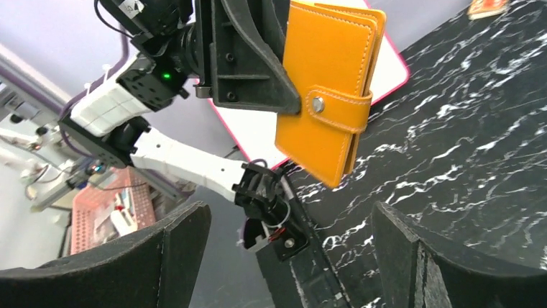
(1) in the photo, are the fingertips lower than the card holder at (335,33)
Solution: Yes.
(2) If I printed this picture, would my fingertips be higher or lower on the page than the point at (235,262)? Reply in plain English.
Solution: In the picture, the fingertips appear higher than the point at (235,262).
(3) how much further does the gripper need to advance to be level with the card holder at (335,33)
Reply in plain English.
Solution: Along the gripper's pointing direction, the card holder at (335,33) lies ahead of the fingertips by 9.1 centimeters.
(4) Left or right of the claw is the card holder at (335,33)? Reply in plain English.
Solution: The card holder at (335,33) lies to the gripper's right.
